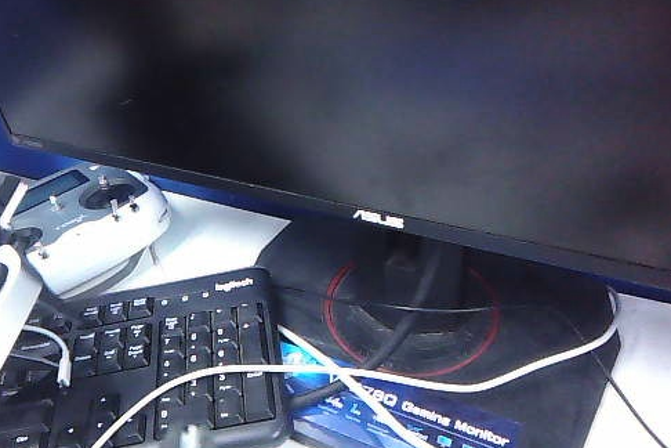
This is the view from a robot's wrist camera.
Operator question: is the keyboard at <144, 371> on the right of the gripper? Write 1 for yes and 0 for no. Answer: 0
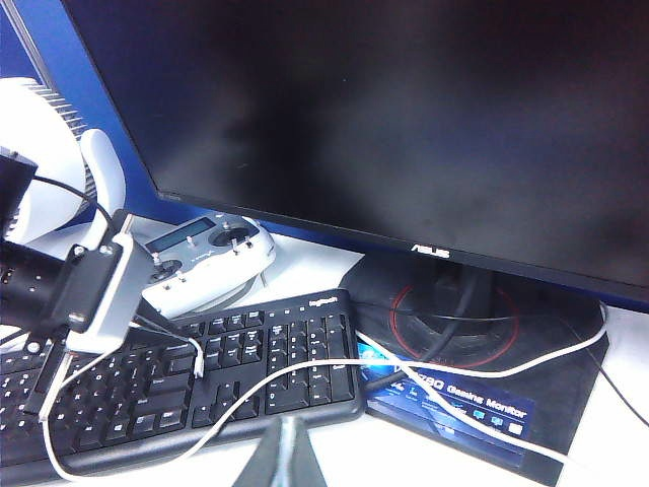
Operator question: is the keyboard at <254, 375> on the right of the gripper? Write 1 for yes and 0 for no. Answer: 0
